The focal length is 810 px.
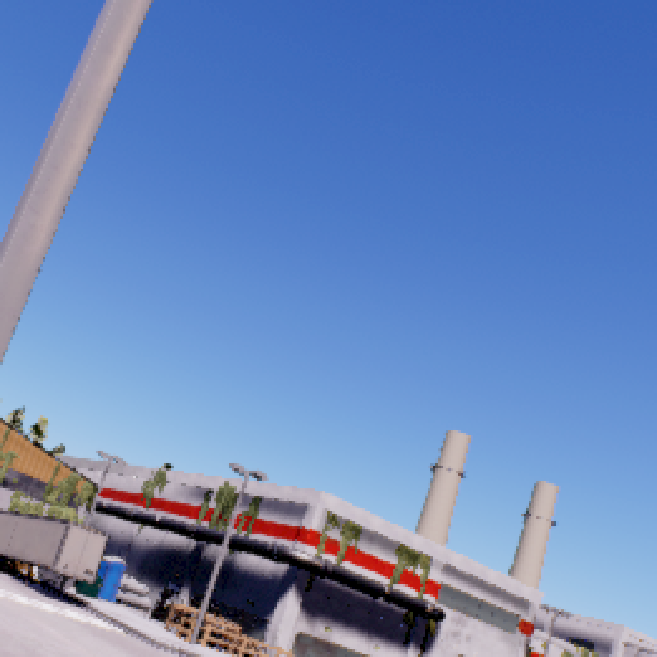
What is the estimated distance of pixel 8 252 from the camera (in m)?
3.51

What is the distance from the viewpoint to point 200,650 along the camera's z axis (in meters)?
39.3

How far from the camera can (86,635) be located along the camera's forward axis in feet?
99.9

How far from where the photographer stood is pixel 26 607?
32233 millimetres

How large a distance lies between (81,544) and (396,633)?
22.9 m

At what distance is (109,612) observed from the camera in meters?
42.0

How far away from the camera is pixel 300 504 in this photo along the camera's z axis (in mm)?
51534

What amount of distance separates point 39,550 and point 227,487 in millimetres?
17312

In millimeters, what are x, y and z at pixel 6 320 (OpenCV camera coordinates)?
(-1474, -25, 3470)

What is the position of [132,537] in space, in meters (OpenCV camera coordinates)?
(-16.76, 17.79, 64.86)

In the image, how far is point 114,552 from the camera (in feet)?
218

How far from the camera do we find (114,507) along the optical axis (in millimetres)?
66814

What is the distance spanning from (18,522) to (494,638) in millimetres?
35070

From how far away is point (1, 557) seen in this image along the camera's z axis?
167 ft

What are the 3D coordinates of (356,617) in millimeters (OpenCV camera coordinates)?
(1432, 18802, 51539)
